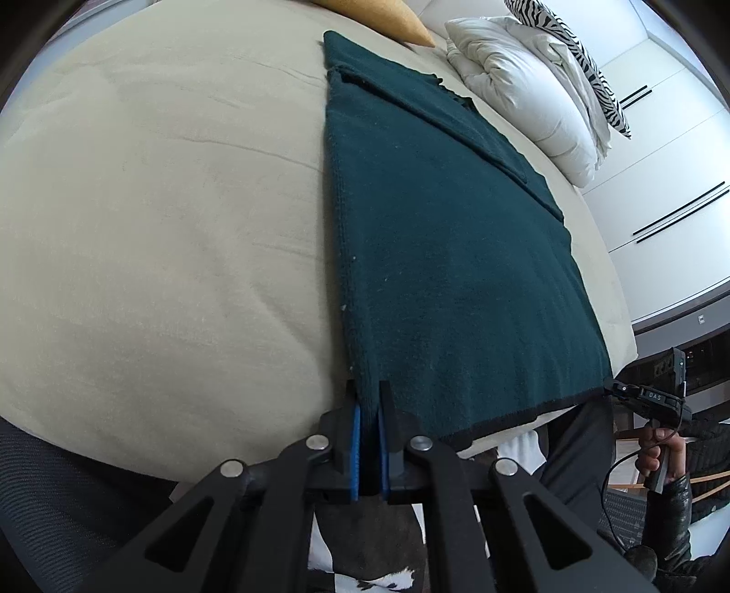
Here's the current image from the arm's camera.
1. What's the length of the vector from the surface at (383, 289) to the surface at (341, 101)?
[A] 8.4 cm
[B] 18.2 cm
[B]
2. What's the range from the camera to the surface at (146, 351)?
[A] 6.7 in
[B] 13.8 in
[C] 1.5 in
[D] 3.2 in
[D]
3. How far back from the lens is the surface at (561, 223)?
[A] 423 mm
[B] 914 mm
[A]
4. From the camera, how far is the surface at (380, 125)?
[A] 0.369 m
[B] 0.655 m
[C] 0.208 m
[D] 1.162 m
[C]
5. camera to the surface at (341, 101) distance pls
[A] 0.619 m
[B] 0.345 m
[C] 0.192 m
[C]
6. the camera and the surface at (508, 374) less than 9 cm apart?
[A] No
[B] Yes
[A]
